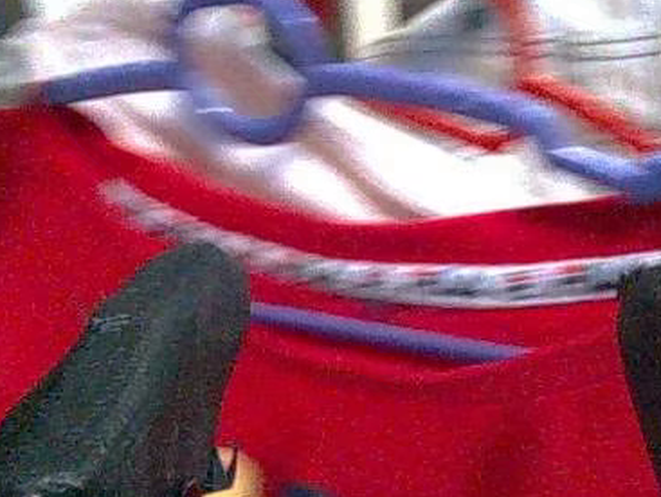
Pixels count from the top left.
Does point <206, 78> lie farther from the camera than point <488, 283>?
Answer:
Yes
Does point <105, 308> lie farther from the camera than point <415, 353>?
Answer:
No
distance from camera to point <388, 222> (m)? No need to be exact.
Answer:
0.19
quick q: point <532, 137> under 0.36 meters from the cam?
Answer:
Yes
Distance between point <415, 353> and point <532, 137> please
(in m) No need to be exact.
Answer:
0.06
